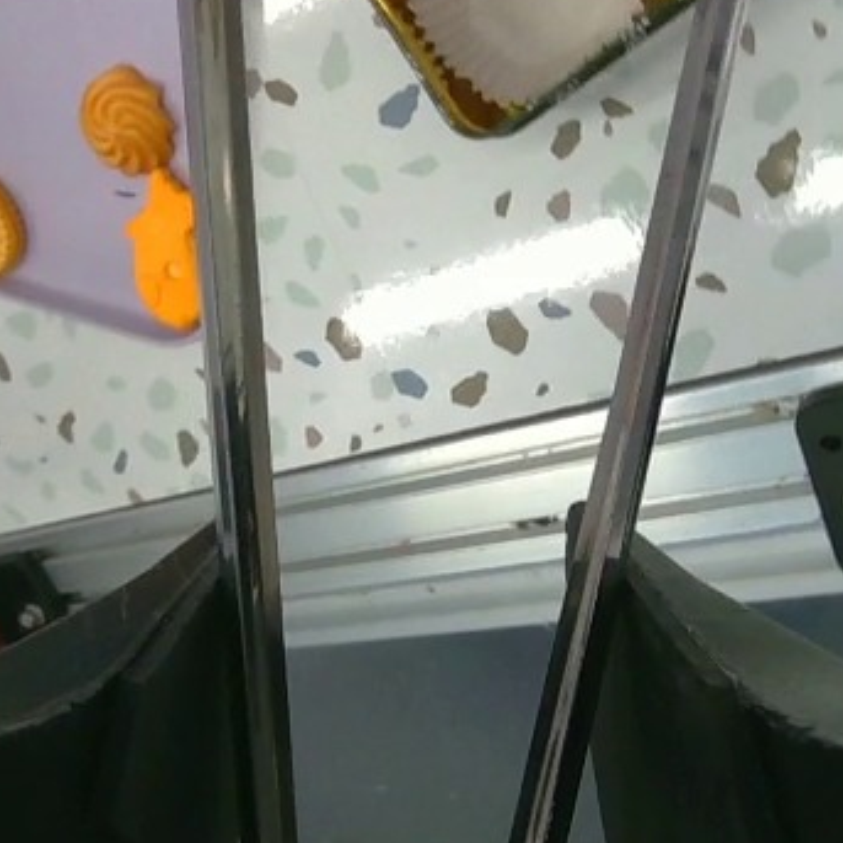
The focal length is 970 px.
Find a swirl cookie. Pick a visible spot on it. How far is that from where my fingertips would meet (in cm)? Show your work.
Where the fingertips would meet: at (420, 527), depth ≈ 14.9 cm
Swirl cookie: at (129, 126), depth ≈ 36.6 cm
Forward = object depth − fingertip depth = 36.6 − 14.9 = 21.7 cm
Right of the fingertips ≈ -11.3 cm
Down from the fingertips ≈ -12.6 cm
Distance = √(forward² + right² + down²) = √(21.7² + (-11.3)² + (-12.6)²) = 27.5 cm
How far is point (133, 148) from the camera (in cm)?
37.1
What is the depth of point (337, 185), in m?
0.360
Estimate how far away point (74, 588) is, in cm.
53.6
